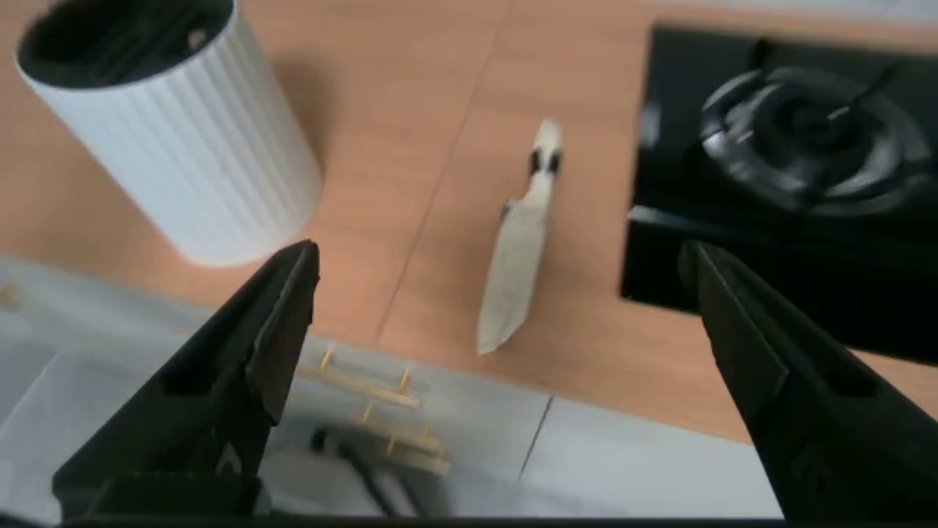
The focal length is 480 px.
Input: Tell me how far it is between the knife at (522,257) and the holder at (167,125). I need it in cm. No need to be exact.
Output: Approximately 29 centimetres
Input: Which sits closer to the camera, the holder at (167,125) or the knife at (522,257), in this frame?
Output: The holder
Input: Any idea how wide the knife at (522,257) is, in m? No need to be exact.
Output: Approximately 0.05 metres
